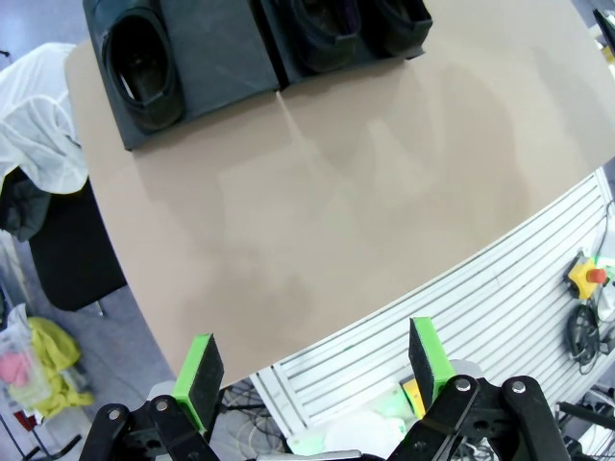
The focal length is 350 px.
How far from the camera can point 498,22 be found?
547 millimetres

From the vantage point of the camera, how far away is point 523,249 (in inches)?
26.74

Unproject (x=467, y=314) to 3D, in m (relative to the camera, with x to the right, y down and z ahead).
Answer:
(0.325, 0.161, 0.655)

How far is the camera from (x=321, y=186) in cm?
48.3

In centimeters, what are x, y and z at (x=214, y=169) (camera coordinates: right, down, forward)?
(-13.0, -9.2, 46.4)

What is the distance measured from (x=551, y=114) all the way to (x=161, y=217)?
0.733 meters

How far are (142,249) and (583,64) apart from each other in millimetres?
1018

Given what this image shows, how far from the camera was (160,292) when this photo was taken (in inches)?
17.60

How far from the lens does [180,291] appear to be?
451 mm

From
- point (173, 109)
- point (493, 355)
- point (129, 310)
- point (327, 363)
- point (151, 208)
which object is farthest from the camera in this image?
point (129, 310)

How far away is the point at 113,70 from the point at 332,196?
1.074 ft

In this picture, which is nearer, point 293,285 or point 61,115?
point 293,285

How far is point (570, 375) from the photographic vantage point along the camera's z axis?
2.278 ft

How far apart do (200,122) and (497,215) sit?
1.604 ft

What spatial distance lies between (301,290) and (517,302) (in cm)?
52.1

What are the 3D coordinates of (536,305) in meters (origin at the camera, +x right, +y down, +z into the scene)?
(0.530, 0.162, 0.681)

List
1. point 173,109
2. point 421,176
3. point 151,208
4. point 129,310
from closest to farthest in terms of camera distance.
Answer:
point 173,109, point 151,208, point 421,176, point 129,310

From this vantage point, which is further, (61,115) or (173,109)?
(61,115)

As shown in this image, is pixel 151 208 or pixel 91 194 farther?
pixel 91 194

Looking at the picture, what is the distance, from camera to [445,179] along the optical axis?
511 millimetres

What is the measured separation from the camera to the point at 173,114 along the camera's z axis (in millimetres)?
360

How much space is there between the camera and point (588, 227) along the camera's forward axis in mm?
714

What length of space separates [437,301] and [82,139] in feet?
2.260
